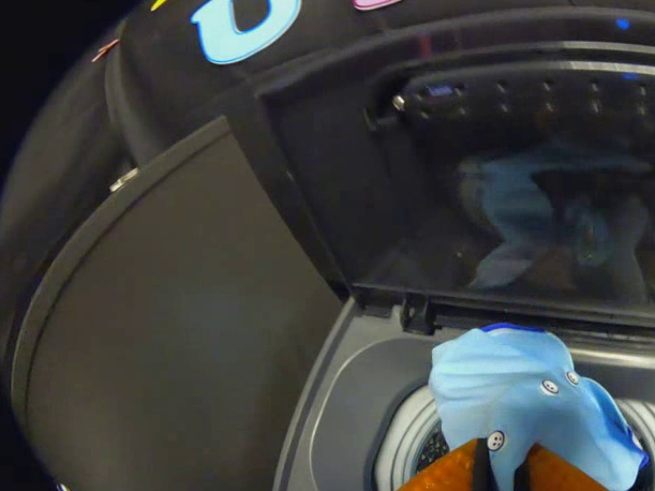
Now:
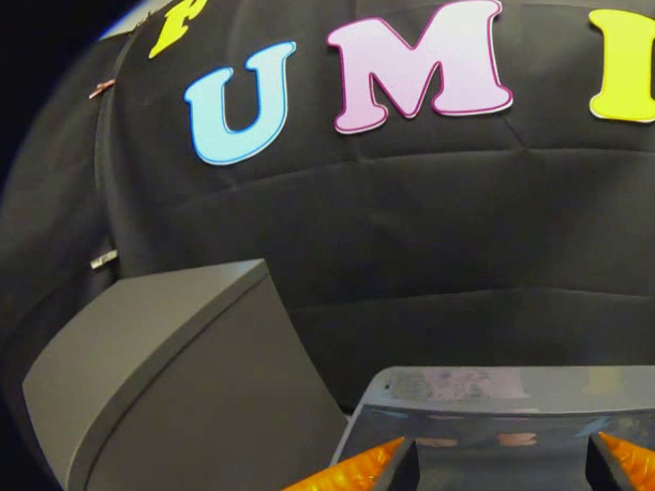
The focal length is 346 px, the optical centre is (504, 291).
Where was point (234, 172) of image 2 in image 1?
[247, 66]
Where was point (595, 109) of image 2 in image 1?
out of view
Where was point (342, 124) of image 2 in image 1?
[362, 2]
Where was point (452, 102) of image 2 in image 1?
out of view
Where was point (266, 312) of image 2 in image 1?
[248, 177]
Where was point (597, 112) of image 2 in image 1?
out of view
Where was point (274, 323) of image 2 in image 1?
[259, 189]
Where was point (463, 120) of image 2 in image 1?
out of view
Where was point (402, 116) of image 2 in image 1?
out of view
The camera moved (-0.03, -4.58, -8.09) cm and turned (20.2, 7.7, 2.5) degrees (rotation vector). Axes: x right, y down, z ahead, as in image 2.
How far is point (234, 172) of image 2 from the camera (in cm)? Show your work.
In image 1: (247, 66)
Lens distortion: too large to triangulate
Estimated depth ≈ 56.6 cm
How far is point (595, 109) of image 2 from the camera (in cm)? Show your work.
In image 1: out of view, so can't triangulate
Estimated depth ≈ 56.2 cm
